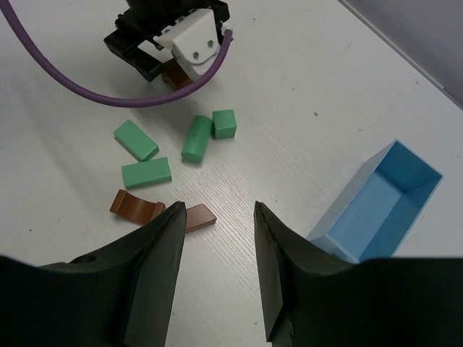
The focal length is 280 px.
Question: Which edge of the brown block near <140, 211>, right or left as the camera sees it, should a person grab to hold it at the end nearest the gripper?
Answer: right

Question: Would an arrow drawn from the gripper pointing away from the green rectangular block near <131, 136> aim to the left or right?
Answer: right

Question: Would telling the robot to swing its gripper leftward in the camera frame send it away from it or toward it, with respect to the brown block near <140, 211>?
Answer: toward it

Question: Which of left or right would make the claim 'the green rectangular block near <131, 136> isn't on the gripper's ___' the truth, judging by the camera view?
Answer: right

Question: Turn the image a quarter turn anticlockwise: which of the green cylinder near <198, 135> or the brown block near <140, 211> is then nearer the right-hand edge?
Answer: the brown block

